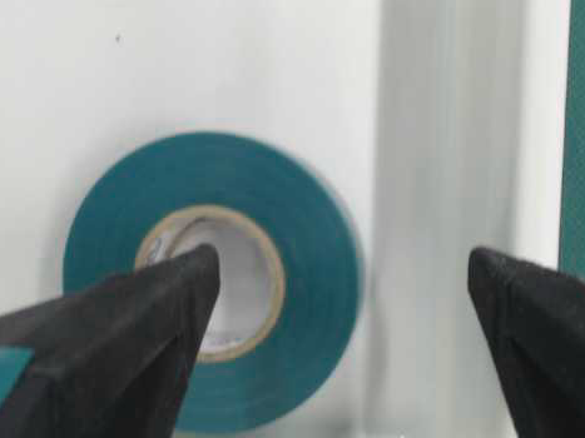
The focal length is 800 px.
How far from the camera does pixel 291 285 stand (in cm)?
18.4

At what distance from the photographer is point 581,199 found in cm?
19.3

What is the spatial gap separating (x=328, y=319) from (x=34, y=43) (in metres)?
0.104

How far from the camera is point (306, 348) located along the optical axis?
0.185 m

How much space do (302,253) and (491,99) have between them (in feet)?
0.178

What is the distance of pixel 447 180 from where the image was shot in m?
0.191

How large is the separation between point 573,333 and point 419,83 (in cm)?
9.9

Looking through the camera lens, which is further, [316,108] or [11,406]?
[316,108]

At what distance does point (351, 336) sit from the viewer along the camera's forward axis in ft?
0.610

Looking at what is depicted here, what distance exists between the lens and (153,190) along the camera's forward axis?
0.612ft

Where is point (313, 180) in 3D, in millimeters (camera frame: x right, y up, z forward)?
(5, 9, 182)

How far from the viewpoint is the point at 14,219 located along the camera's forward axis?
209 millimetres

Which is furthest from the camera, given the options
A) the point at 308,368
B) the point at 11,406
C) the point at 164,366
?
the point at 308,368

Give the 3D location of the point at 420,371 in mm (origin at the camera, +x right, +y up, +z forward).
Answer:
(32, -38, 198)

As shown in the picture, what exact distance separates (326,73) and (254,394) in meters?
0.080

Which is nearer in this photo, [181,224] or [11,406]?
[11,406]

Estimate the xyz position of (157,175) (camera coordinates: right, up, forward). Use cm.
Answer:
(-3.1, 1.0, 18.6)

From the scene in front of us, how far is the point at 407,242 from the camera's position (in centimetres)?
19.7

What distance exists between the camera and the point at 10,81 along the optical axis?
8.19 inches

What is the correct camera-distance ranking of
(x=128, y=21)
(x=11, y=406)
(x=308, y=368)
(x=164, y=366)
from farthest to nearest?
1. (x=128, y=21)
2. (x=308, y=368)
3. (x=164, y=366)
4. (x=11, y=406)

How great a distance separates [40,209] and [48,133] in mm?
20

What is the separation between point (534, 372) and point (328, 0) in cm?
10.8

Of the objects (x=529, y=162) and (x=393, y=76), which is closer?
(x=529, y=162)
